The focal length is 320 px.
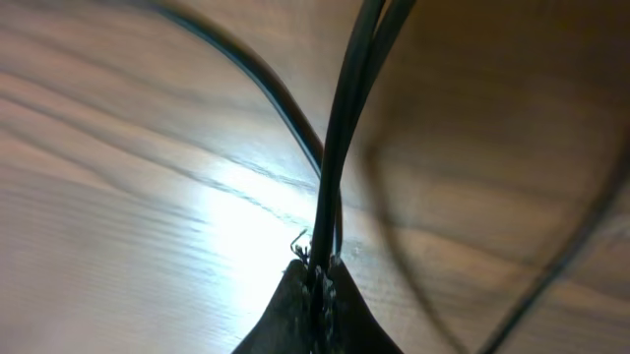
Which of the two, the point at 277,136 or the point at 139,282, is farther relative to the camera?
the point at 139,282

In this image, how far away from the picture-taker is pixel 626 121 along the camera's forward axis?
0.110 m

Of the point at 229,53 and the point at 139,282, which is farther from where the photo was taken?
the point at 139,282

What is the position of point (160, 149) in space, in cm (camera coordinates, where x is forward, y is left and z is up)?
(13.9, 6.6, 1.1)

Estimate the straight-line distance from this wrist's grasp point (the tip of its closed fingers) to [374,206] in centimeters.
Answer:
5.2

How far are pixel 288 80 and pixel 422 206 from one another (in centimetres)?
7.4

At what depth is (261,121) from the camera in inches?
5.06

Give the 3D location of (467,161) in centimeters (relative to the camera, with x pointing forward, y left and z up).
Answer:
(12.3, -6.0, 0.5)

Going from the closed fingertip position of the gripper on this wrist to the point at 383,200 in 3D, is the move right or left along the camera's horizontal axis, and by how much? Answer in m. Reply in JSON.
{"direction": "right", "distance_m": 0.030}

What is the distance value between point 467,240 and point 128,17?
0.533 feet

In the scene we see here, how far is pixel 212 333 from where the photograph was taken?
0.174m

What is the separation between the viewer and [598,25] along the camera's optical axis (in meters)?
0.102

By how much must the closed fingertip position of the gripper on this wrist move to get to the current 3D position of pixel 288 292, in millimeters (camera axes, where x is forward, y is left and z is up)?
(-22, 5, 8)

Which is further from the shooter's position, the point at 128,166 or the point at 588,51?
the point at 128,166

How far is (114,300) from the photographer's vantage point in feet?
0.576

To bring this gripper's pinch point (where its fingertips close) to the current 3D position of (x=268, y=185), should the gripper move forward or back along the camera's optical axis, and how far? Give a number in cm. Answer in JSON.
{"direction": "forward", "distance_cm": 4.3}

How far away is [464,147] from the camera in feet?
0.397

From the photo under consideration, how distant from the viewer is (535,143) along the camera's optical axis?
0.117m

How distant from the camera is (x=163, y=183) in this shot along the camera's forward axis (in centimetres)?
14.5

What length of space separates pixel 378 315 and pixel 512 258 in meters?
0.065

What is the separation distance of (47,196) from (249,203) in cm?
10.4

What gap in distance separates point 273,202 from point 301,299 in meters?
0.068

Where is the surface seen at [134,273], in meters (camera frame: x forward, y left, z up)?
(0.166, 0.093, -0.052)

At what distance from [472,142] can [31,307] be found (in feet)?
0.828

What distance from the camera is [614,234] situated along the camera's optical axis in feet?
0.409
